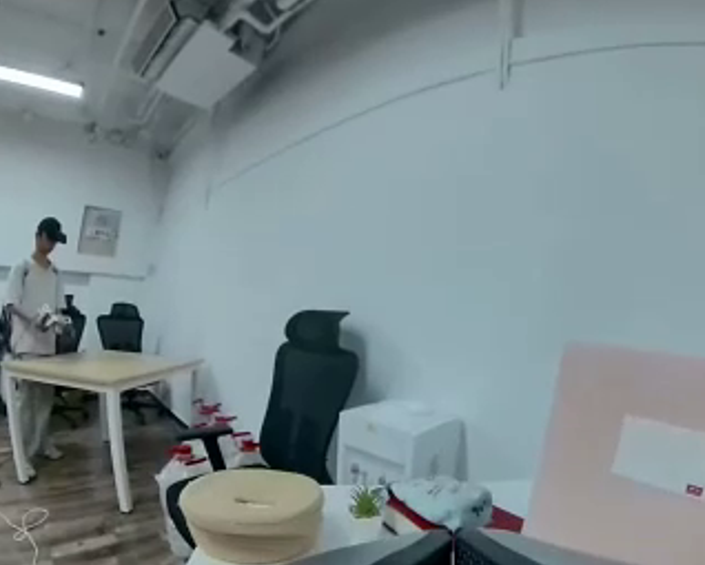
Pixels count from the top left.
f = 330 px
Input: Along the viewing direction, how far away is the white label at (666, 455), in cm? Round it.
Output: 17 cm
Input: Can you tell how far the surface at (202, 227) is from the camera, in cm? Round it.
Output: 307 cm
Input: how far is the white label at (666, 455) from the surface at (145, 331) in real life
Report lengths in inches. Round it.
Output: 205 in
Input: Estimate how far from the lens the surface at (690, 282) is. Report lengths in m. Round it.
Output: 0.59 m
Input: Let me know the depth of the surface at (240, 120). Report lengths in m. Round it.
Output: 2.91 m
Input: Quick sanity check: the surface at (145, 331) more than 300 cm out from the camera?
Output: yes
